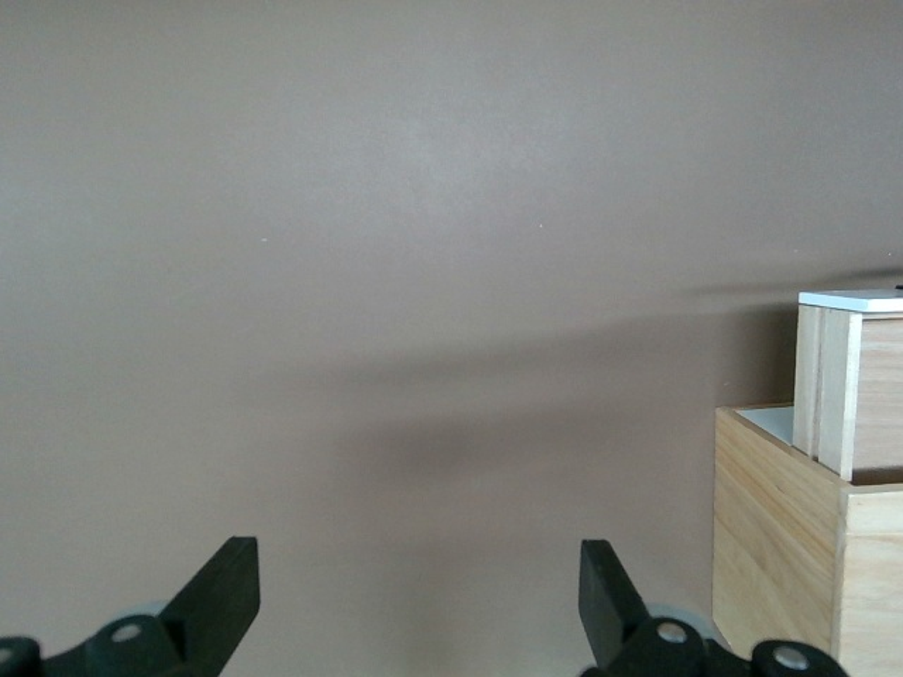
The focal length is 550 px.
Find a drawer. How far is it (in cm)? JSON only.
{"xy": [833, 382], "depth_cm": 40.8}
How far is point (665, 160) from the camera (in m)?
0.527
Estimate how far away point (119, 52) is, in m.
0.510
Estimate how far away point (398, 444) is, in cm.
58.7
